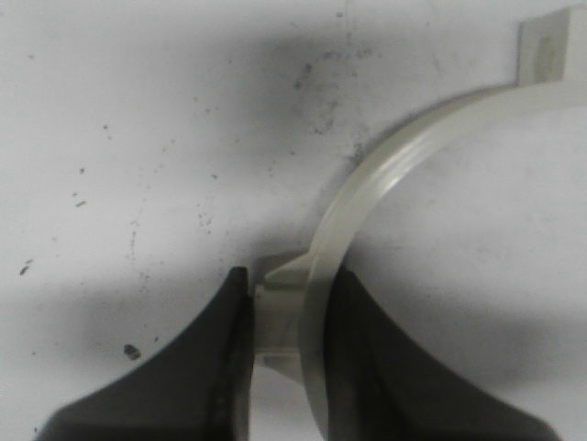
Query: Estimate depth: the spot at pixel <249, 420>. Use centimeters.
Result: 12.6 cm
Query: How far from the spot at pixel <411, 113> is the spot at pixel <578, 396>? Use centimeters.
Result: 9.9 cm
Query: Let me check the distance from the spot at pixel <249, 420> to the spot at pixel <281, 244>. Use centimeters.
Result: 4.9 cm
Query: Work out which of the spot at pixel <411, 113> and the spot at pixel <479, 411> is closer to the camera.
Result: the spot at pixel <479, 411>
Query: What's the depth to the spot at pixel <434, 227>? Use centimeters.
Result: 12.7 cm
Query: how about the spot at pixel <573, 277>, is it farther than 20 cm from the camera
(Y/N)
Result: N
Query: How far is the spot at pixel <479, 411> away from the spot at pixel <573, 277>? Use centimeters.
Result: 8.5 cm
